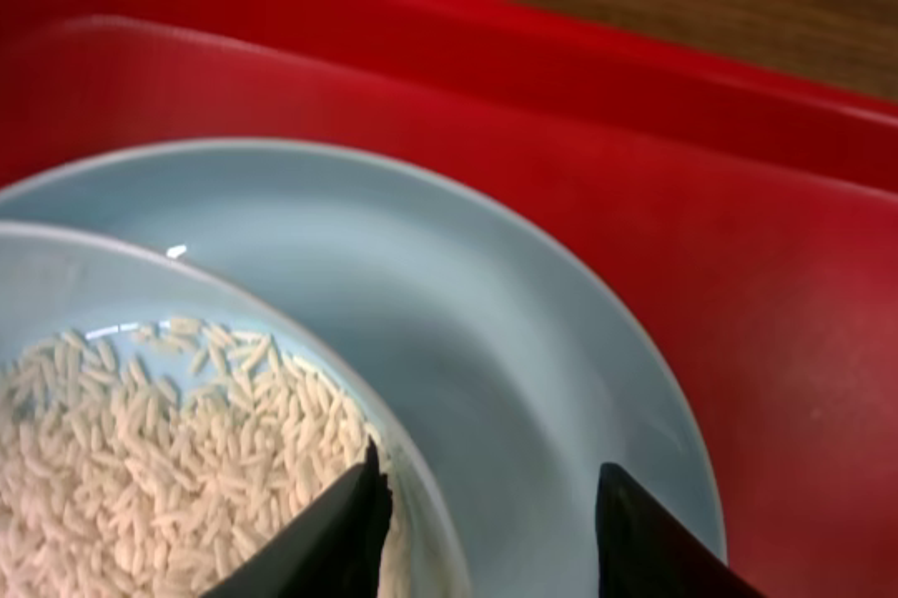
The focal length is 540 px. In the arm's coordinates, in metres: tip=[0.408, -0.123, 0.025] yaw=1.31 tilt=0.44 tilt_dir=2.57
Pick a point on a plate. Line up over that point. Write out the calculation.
Plate: at (456, 299)
Spot straight below the gripper: (467, 440)
Gap right in the picture ≈ -0.003 m
Gap up in the picture ≈ 0.033 m
Picture right, in the arm's axes = (cos(yaw), sin(yaw)) = (cos(1.31), sin(1.31)) = (0.258, 0.966)
Picture up, in the arm's axes = (-sin(yaw), cos(yaw)) = (-0.966, 0.258)
Move = gap right × picture right + gap up × picture up = -0.003 × (0.258, 0.966) + 0.033 × (-0.966, 0.258) = (-0.033, 0.006) m
Target = tip + move = (0.408, -0.123) + (-0.033, 0.006) = (0.375, -0.117) m
Distance to move = √((-0.033)² + 0.006²) = 0.034 m
Lined up already (within 0.02 m)? 0.034 ≥ 0.02, so no
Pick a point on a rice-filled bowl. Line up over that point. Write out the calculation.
Rice-filled bowl: at (27, 316)
Spot straight below the gripper: (467, 440)
Gap right in the picture ≈ -0.087 m
Gap up in the picture ≈ 0.030 m
Picture right, in the arm's axes = (cos(yaw), sin(yaw)) = (cos(1.31), sin(1.31)) = (0.258, 0.966)
Picture up, in the arm's axes = (-sin(yaw), cos(yaw)) = (-0.966, 0.258)
Move = gap right × picture right + gap up × picture up = -0.087 × (0.258, 0.966) + 0.030 × (-0.966, 0.258) = (-0.051, -0.076) m
Target = tip + move = (0.408, -0.123) + (-0.051, -0.076) = (0.357, -0.199) m
Distance to move = √((-0.051)² + (-0.076)²) = 0.092 m
Lined up already (within 0.02 m)? 0.092 ≥ 0.02, so no
